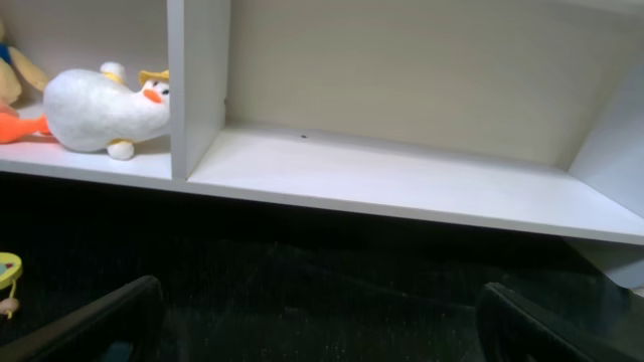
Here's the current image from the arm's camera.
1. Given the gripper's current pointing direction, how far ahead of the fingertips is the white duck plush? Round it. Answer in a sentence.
The approach depth from the fingertips to the white duck plush is about 21 cm.
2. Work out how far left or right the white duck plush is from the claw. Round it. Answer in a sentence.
The sideways correction needed to align the end effector with the white duck plush is 20 cm left.
